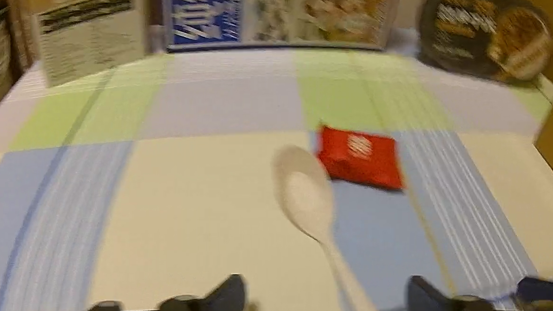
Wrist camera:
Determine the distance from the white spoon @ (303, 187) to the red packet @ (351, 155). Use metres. about 0.039 m
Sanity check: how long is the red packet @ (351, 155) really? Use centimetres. about 5.8 cm
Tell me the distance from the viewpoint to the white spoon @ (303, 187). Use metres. about 0.243 m
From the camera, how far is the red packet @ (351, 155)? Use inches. about 9.5 in
